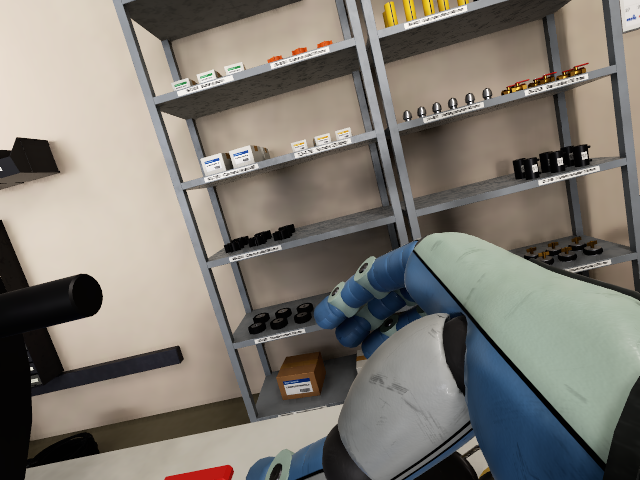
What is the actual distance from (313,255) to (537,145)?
129.5 centimetres

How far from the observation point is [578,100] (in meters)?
1.80

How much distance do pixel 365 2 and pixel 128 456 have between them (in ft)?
5.11

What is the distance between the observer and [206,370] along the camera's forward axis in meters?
2.17

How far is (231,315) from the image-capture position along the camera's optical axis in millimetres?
2101

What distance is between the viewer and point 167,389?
221.1 cm

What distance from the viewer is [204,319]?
83.23 inches

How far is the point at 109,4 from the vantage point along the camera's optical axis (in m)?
1.82

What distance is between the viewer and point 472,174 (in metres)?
1.89

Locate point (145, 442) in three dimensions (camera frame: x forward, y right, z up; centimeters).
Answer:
(199.1, -96.3, -111.8)

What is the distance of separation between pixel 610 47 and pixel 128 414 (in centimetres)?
307.7

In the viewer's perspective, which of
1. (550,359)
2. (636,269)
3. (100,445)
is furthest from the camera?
(100,445)

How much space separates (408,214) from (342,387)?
0.93m

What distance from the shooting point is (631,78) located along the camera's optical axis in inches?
69.72

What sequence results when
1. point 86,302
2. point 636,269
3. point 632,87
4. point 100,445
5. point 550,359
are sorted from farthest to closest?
point 100,445 > point 632,87 > point 636,269 > point 86,302 > point 550,359

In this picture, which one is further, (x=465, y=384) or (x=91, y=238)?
(x=91, y=238)

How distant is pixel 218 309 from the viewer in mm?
1643

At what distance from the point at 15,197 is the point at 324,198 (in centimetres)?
173.9

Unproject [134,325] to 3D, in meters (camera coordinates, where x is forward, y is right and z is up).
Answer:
(2.142, -1.101, -0.508)

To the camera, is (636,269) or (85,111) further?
(85,111)

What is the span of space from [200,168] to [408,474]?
80.19 inches

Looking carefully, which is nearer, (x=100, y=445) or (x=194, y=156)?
(x=194, y=156)

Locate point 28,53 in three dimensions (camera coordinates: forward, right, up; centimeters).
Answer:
(188.2, -152.0, 97.3)
